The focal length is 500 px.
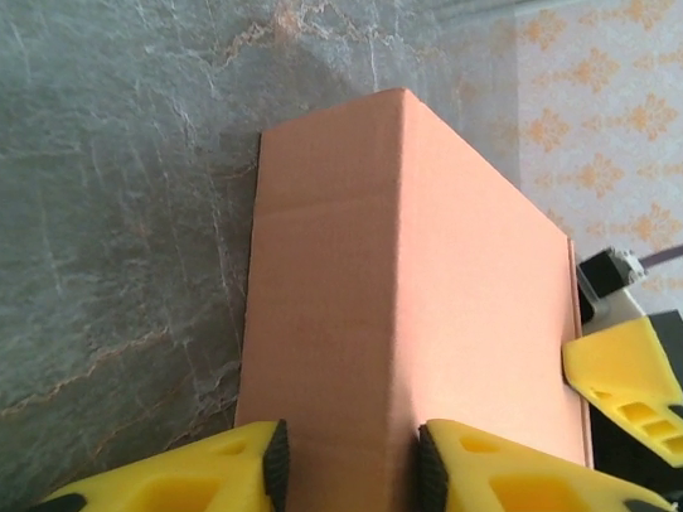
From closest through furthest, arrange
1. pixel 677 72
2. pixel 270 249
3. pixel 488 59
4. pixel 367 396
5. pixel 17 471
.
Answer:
pixel 17 471 → pixel 367 396 → pixel 270 249 → pixel 488 59 → pixel 677 72

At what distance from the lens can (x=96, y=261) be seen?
0.078 metres

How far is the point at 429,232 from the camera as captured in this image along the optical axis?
101mm

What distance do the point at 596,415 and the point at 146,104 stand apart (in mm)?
247

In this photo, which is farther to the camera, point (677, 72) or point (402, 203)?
point (677, 72)

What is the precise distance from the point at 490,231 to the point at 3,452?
4.49 inches

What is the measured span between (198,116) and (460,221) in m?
0.062

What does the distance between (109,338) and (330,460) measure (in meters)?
0.044

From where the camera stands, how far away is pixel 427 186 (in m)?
0.101

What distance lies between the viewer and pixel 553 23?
681 mm

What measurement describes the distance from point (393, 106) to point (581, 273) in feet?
0.704

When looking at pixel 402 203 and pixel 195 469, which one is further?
pixel 402 203

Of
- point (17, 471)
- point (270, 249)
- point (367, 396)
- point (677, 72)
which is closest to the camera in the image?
point (17, 471)

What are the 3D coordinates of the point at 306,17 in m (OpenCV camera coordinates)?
(-0.010, -0.068, 0.142)

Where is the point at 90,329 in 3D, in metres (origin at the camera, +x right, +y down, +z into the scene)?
(-0.039, 0.011, 0.077)

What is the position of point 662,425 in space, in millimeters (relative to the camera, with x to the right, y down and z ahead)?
(120, 63, 183)

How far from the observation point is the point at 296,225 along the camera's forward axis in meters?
0.105

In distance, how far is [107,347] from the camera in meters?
0.080

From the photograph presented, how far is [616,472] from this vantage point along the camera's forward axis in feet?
0.740

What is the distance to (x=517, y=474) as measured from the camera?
0.229ft

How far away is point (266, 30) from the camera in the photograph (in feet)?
0.403

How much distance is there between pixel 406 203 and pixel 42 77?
6.1 centimetres
